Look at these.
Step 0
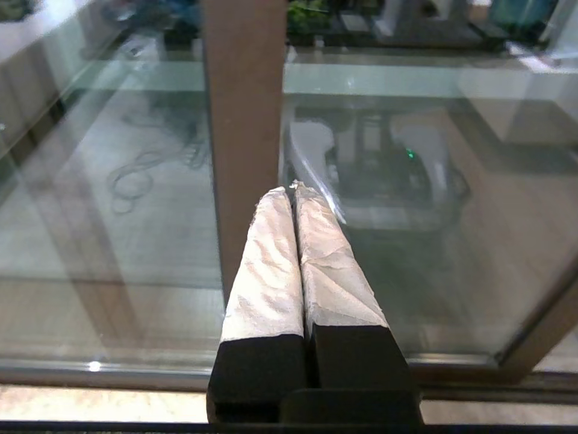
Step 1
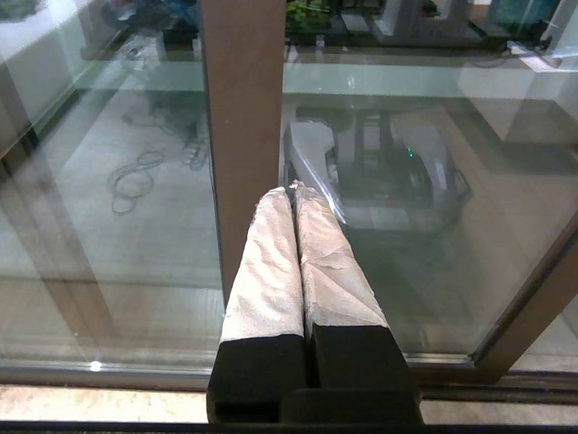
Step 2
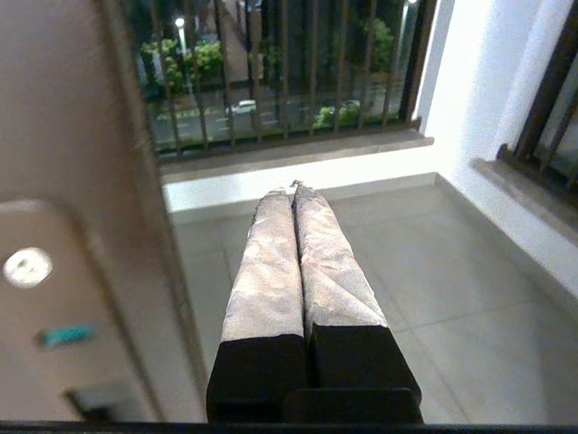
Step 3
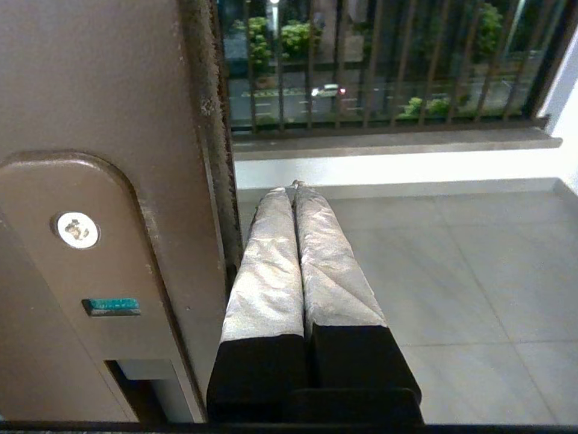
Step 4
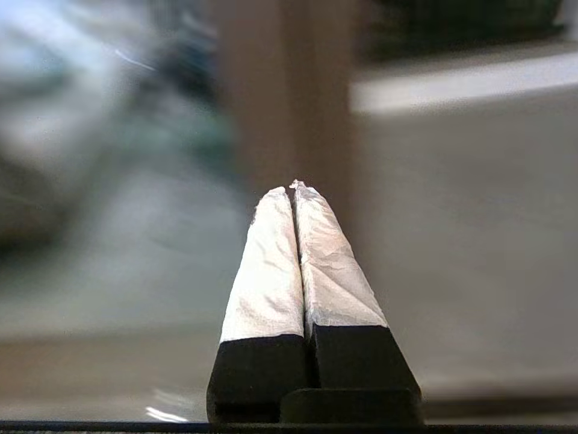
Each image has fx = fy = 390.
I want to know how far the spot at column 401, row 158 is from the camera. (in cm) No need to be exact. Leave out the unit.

172

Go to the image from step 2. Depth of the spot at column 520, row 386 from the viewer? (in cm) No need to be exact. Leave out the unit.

123

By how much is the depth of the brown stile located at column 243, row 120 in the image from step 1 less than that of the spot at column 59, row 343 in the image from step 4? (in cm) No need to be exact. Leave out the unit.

77

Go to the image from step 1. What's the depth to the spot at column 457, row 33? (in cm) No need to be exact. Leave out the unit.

45

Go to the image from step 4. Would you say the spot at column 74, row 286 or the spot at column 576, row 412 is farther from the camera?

spot at column 74, row 286

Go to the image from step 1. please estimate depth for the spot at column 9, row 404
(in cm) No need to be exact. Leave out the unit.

94

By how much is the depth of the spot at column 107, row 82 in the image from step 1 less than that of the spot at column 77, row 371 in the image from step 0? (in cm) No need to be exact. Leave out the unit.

50

